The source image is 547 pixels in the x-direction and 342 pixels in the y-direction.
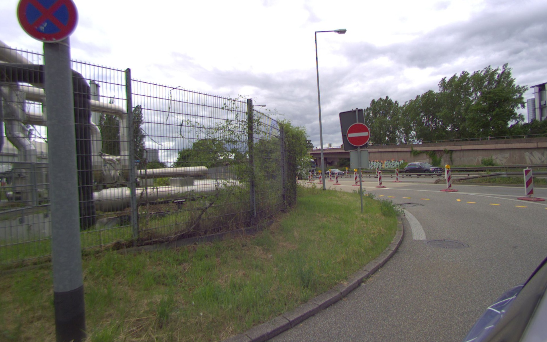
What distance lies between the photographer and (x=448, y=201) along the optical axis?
12.5m

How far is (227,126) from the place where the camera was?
574 cm

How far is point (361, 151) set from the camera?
67.3 metres

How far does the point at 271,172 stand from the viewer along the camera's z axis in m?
7.13

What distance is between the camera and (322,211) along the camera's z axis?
343 inches

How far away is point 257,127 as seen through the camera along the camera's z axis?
6.02 m

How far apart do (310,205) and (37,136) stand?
7.12 meters

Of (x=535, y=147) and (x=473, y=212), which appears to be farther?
(x=535, y=147)

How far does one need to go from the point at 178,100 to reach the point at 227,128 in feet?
3.62

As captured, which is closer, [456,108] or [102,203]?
[102,203]

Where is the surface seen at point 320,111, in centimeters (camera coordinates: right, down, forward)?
(361, -387, 2013)

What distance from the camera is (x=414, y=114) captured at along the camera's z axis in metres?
68.1

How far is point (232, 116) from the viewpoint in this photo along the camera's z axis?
5630 millimetres

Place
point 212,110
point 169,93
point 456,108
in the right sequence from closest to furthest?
point 169,93, point 212,110, point 456,108

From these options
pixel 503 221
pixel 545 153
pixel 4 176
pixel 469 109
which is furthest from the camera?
pixel 469 109

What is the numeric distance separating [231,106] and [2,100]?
1078 centimetres

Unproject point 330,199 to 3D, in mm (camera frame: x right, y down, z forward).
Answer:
(2826, 1417, 13267)

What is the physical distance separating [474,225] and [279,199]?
5.36 meters

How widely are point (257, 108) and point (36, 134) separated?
392cm

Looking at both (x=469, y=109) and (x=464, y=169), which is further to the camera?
(x=469, y=109)

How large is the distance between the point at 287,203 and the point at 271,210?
4.72 ft

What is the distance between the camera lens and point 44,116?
338 cm

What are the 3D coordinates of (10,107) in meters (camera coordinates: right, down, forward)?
(-9.92, -2.22, 10.80)
